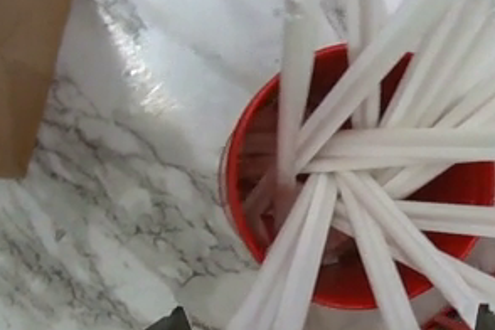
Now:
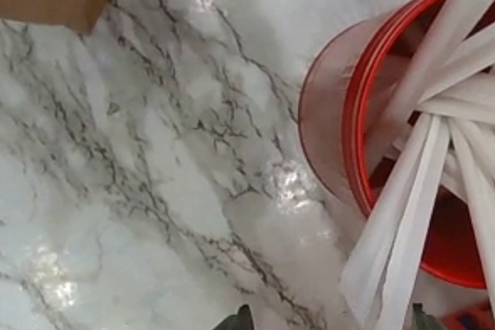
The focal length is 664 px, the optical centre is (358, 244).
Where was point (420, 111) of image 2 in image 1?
[307, 173]
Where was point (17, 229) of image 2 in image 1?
out of view
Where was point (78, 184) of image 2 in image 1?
[44, 307]
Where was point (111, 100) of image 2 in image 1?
[56, 227]
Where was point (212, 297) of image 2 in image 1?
out of view
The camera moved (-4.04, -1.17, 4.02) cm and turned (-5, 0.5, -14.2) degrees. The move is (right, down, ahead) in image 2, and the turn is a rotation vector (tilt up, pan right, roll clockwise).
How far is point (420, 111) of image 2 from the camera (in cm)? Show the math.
Match in image 1: (307, 173)
Lens distortion: small
Corrected for the turn = (307, 173) rotated by (5, -0.5, 14.2) degrees = (327, 103)
Disparity in x = 327 − 420 = -93 px
Pixels from centre = 327 − 358 = -31 px
Depth = (focal length × move right − pixels from centre × move ahead) / disparity = (664 × (-4.04) − (-31) × 4.02) / (-93) = (-2682.56 − (-124.62)) / (-93) = -2557.94 / (-93) = 27.5 cm
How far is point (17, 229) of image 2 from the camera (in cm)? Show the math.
Match in image 1: out of view, so can't triangulate
Depth ≈ 33.2 cm
